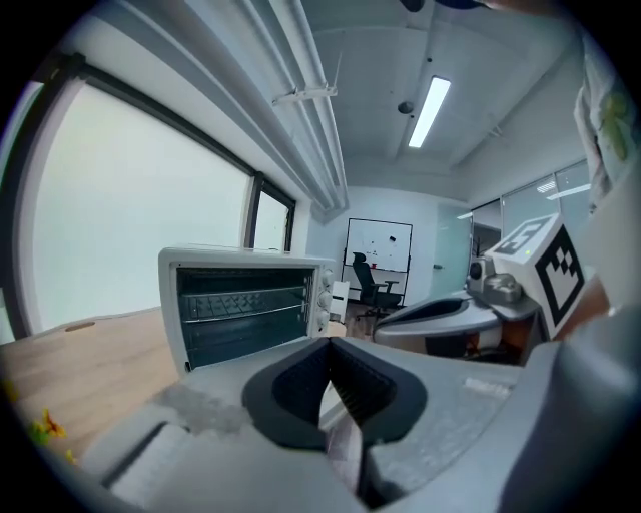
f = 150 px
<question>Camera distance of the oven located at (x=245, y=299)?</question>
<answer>0.30 m</answer>
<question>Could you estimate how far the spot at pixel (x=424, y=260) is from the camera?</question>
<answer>2.40 m</answer>
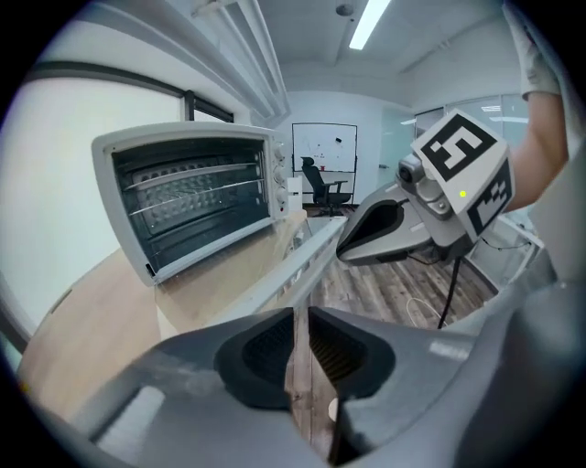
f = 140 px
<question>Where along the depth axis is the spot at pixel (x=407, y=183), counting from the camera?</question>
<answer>0.11 m</answer>
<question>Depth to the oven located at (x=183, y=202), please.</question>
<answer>0.39 m</answer>
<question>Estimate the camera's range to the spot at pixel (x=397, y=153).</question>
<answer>2.05 m</answer>
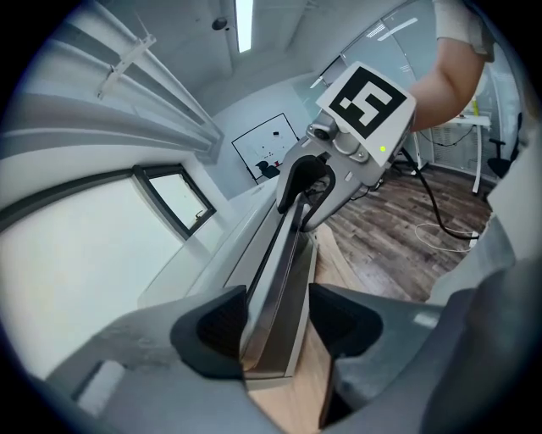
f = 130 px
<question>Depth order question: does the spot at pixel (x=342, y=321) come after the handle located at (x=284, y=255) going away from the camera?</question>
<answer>No</answer>
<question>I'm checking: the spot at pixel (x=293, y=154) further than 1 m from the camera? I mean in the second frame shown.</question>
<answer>Yes</answer>
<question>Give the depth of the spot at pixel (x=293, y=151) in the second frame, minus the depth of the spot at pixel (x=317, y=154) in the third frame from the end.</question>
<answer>0.95 m</answer>
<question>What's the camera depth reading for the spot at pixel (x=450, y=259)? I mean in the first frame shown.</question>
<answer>2.28 m</answer>
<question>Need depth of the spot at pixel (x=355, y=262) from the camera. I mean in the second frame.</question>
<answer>0.14 m</answer>
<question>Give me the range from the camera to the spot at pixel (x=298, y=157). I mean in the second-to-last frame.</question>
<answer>2.27 m</answer>
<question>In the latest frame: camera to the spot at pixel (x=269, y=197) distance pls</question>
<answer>0.21 m</answer>
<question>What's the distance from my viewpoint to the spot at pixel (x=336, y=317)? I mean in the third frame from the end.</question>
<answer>1.01 m</answer>
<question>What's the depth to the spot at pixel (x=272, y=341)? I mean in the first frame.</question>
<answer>0.37 m</answer>
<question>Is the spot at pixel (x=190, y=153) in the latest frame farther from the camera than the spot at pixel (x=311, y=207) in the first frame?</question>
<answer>No</answer>
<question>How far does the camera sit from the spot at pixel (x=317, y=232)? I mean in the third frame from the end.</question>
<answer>2.72 m</answer>
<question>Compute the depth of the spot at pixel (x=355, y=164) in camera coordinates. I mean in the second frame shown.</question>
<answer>2.24 m</answer>
